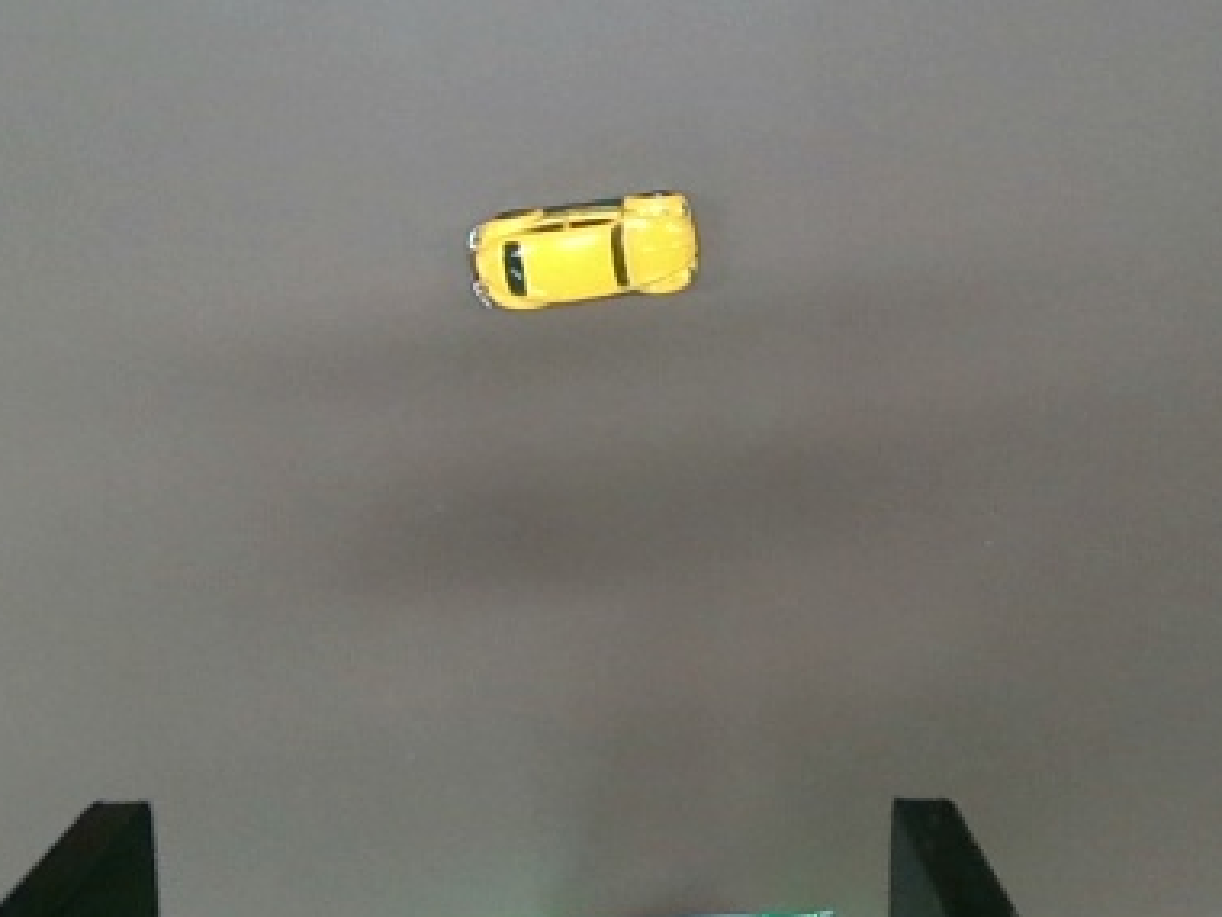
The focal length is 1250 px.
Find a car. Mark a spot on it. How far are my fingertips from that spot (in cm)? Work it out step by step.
Where the fingertips would meet: at (526, 820), depth ≈ 16.4 cm
Car: at (541, 255), depth ≈ 58.2 cm
Forward = object depth - fingertip depth = 58.2 - 16.4 = 41.8 cm
Right of the fingertips ≈ -1.9 cm
Down from the fingertips ≈ -10.5 cm
Straight-line distance = sqrt(forward^2 + right^2 + down^2) = sqrt(41.8^2 + (-1.9)^2 + (-10.5)^2) = 43.1 cm
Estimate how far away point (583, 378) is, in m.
0.632
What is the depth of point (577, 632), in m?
0.669
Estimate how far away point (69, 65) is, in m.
0.588
